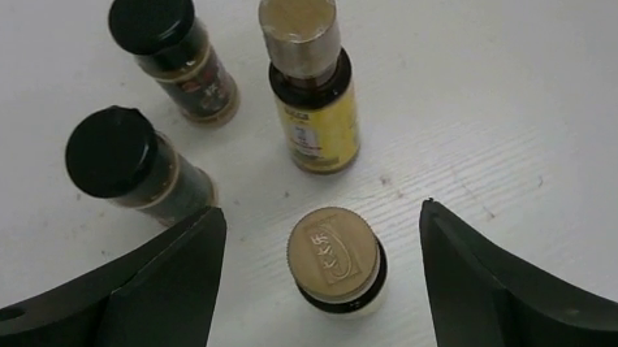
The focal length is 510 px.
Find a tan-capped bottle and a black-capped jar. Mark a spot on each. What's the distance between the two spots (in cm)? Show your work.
Tan-capped bottle: pixel (336, 257), depth ≈ 15.5 cm
Black-capped jar: pixel (115, 154), depth ≈ 21.8 cm
Offset in the image plane ≈ 10.0 cm
Depth offset = 21.8 - 15.5 = 6.3 cm
Distance = √(offset in the image plane² + depth offset²) = √(10.0² + 6.3²) = 11.8 cm
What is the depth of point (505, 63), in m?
0.338
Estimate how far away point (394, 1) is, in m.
0.356
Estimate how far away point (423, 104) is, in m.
0.331
